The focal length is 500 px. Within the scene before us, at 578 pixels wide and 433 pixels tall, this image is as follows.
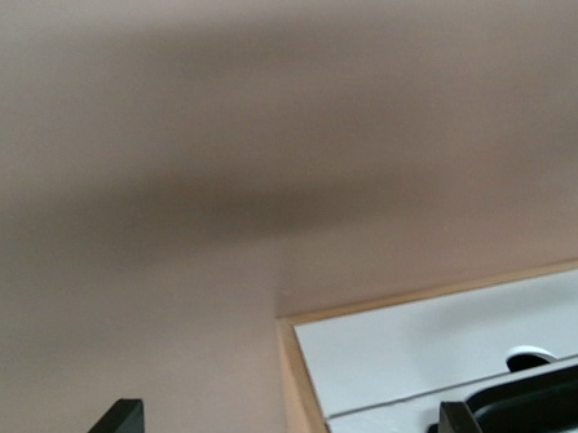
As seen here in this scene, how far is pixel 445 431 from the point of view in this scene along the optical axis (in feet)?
0.44

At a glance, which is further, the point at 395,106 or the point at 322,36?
the point at 395,106

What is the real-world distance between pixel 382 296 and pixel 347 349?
2.96 inches

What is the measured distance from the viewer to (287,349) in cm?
40.1

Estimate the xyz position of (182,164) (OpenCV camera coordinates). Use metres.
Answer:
(-0.073, -0.036, 0.356)

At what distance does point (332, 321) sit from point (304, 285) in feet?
0.13

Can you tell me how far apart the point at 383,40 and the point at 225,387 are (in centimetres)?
31.9

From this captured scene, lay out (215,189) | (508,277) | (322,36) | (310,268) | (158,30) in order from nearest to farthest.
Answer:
(158,30), (322,36), (215,189), (310,268), (508,277)

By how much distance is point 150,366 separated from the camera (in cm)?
42.4

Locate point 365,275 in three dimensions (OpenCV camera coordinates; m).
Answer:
(0.067, 0.052, 0.432)

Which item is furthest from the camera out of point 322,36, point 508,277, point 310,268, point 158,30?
point 508,277

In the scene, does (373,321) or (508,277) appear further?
(508,277)

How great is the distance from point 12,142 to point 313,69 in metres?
0.20

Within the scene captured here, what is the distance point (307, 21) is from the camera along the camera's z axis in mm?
331

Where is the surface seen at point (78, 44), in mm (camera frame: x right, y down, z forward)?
(-125, -103, 308)

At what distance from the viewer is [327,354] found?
38.9 centimetres

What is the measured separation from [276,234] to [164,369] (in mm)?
152

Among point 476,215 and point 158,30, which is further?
point 476,215

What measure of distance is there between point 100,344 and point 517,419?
0.31 m

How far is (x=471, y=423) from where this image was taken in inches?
5.06

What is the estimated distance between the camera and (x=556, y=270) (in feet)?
1.53

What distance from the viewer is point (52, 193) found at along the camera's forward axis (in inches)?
13.52

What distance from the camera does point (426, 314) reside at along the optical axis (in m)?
0.42
